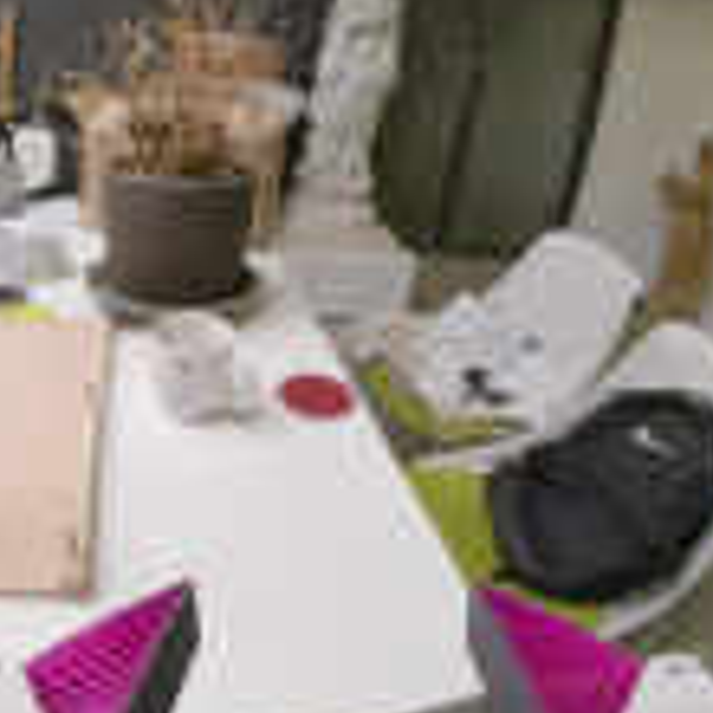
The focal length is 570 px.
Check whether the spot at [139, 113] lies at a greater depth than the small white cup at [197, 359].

Yep

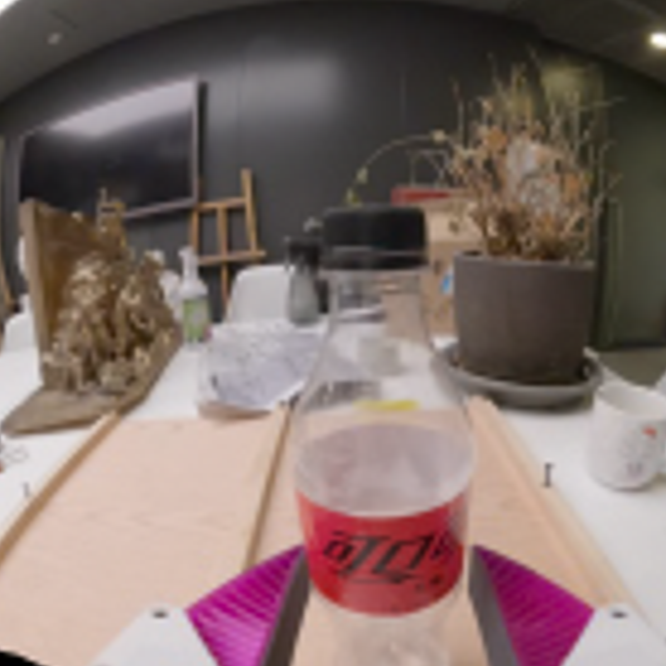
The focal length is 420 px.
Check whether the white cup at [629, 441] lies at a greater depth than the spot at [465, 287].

Nope

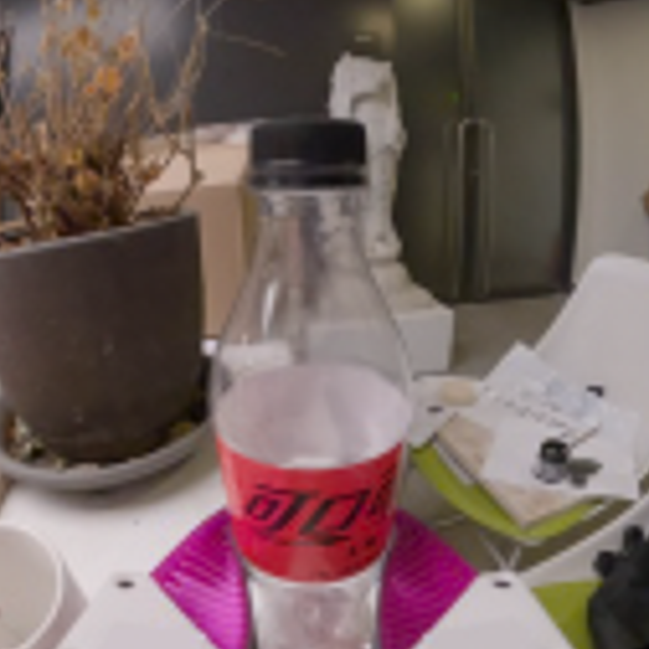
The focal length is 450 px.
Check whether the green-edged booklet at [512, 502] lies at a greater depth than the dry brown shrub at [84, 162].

Yep

